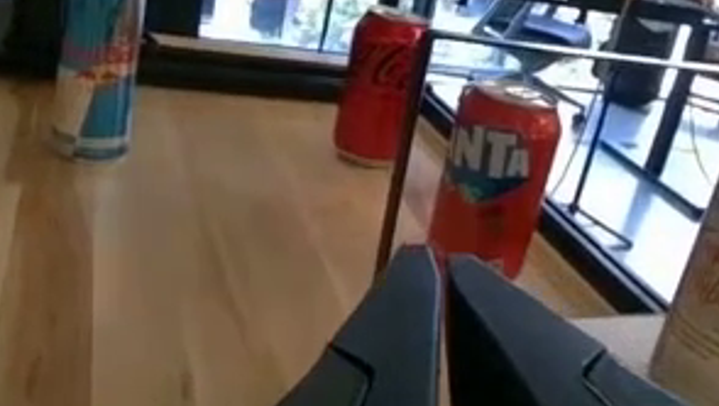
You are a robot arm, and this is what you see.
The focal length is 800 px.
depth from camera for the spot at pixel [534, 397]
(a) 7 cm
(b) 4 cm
(a)
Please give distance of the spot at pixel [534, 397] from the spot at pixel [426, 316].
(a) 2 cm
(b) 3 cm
(a)
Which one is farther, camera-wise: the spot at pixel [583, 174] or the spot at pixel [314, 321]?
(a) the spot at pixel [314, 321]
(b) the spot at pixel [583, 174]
(b)
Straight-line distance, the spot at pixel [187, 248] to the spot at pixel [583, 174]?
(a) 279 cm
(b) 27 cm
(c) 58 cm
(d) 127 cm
(a)
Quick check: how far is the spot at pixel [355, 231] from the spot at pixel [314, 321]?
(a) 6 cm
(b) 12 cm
(b)
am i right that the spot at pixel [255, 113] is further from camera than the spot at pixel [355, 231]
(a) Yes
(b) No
(a)
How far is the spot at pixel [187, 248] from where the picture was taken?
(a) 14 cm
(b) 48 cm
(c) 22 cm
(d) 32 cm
(b)
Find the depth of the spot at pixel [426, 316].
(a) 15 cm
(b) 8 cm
(b)
